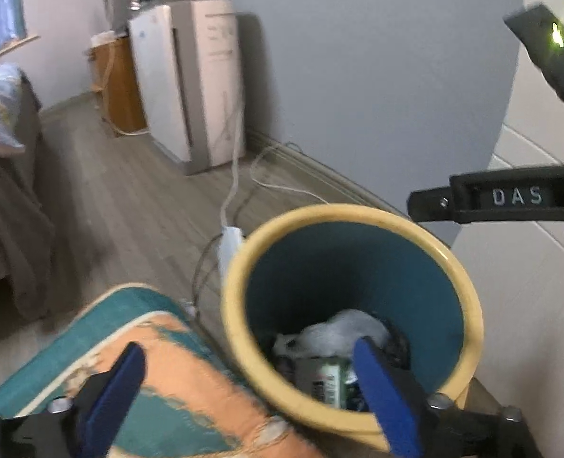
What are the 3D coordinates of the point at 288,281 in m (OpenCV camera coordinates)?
(0.008, 0.064, 0.358)

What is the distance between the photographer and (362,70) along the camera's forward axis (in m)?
0.579

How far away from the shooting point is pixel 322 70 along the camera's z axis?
0.664 metres

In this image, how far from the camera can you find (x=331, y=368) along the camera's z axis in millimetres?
348

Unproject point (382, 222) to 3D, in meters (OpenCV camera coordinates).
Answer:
(0.123, -0.010, 0.343)

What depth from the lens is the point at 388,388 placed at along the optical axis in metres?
0.078

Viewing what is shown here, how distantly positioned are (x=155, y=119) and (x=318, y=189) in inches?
25.09

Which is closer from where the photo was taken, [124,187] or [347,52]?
[347,52]

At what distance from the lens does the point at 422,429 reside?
0.056 m

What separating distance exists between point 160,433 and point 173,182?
82.6 cm

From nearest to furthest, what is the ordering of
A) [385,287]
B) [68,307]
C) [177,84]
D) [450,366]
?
[450,366], [385,287], [68,307], [177,84]

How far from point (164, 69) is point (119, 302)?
70.5 cm

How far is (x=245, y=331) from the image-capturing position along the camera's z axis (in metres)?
0.221

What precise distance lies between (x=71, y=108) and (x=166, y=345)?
281.4 centimetres

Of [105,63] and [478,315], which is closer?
[478,315]

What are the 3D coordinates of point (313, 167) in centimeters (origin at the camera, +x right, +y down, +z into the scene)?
(9.3, -18.3, 84.9)

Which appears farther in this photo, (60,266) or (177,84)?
(177,84)

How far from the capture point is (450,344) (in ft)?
0.833

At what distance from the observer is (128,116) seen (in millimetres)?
1229

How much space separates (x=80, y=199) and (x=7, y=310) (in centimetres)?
47.5

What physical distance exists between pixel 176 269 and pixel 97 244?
26.8cm

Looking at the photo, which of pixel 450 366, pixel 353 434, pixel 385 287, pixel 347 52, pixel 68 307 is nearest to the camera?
pixel 353 434

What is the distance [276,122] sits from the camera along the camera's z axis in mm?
907
